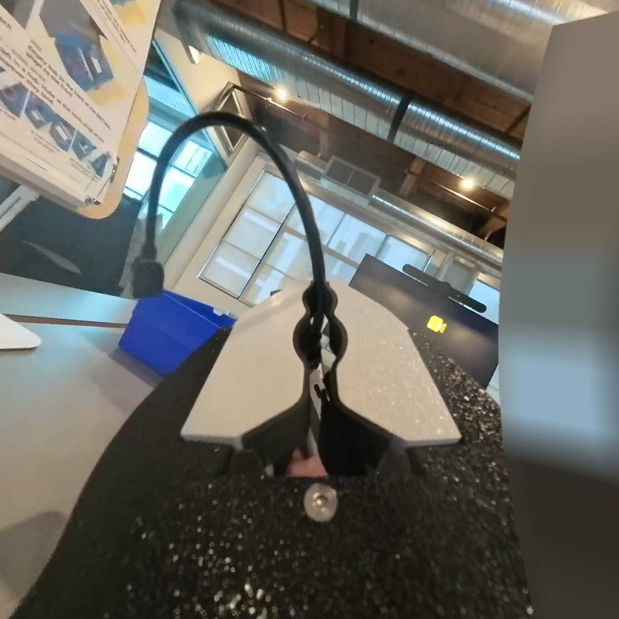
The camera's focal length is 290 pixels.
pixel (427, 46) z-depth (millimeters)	1779
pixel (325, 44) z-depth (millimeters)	2613
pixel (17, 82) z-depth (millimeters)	279
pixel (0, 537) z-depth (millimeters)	147
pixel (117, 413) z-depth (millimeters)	287
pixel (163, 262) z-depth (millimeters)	4184
